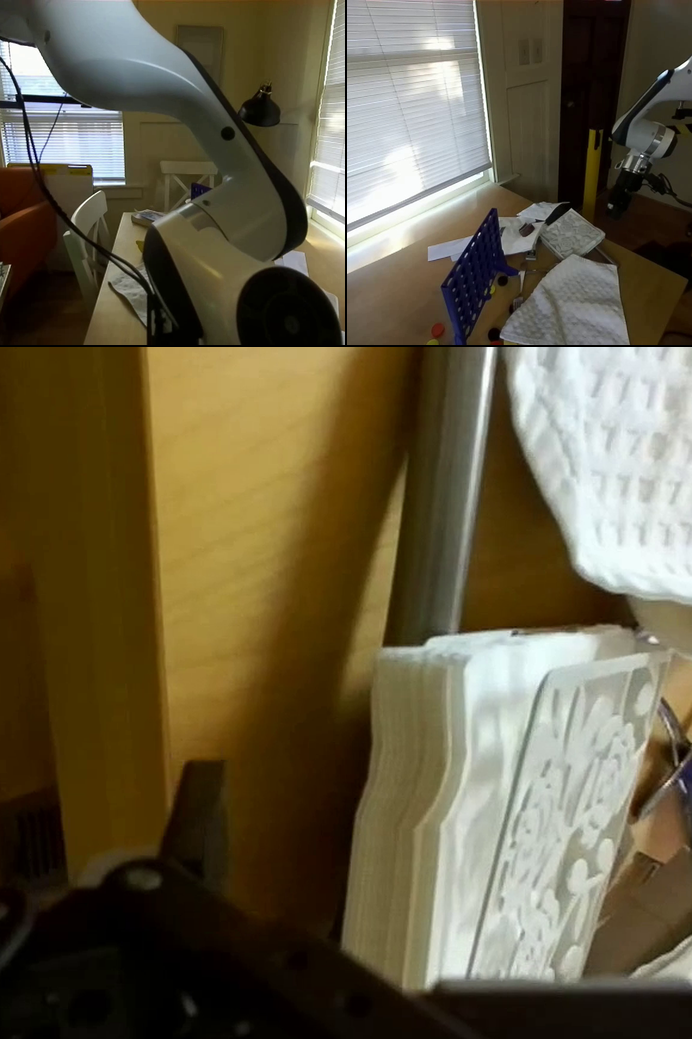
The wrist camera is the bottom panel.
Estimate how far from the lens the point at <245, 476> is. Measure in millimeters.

Its depth is about 228 mm.

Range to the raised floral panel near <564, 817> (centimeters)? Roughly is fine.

Estimated at 29 cm.

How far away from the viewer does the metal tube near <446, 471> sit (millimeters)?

I'd say 254 mm.

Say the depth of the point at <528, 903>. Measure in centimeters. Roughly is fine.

That's 27 cm.

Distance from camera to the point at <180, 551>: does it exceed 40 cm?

no

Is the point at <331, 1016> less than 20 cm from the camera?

yes

